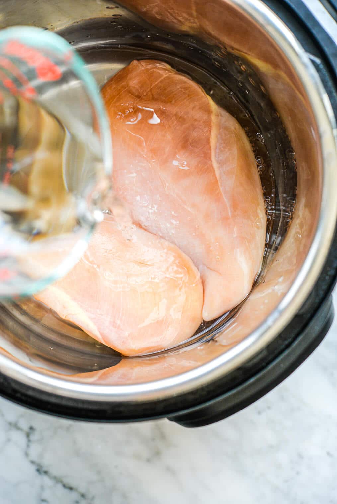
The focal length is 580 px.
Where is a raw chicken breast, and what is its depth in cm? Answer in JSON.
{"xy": [189, 177], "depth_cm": 38.9}
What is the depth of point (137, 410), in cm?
32.5
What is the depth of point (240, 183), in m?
0.382
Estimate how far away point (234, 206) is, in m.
0.381
